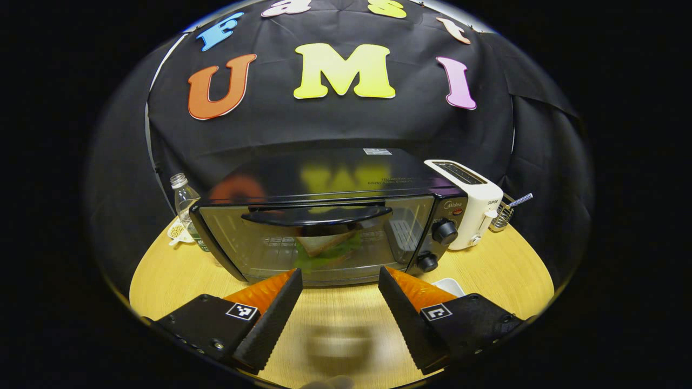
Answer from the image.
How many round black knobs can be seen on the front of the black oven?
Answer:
There are two round black knobs on the oven.
Please tell me whether pixel (257, 153) or pixel (381, 201) is farther from the camera. Tell me briefly.
Answer:
Probably pixel (257, 153).
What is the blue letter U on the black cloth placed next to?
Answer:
The U is orange, beside the M.
Let me know the depth of pixel (419, 307). Report lengths in mm. Roughly is fine. Tell me briefly.
Answer:
77 millimetres, roughly.
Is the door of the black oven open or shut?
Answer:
The oven door is shut.
Can you measure pixel (419, 307) to the door handle seen at (316, 218)? Report lengths in mm. Roughly is fine. Tell me briefly.
Answer:
About 105 millimetres, straight-line.
i need the depth for the door handle seen at (316, 218)
Report lengths in mm. Roughly is fine. Answer in a sentence.
Answer:
The camera is 134 millimetres from the door handle seen at (316, 218).
